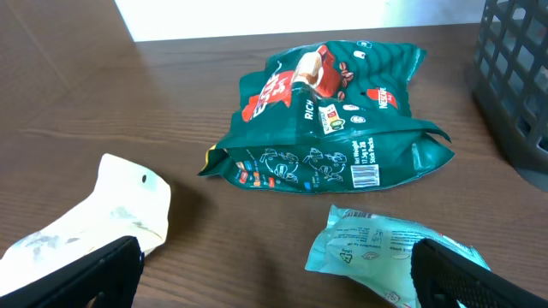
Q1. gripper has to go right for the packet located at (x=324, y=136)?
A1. yes

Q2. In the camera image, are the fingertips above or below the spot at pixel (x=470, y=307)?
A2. The fingertips appear above the spot at pixel (x=470, y=307) in the camera image.

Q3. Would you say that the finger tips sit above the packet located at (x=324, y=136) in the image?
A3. No.

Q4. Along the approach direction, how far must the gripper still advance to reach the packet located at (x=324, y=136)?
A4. It's 14.5 centimeters.

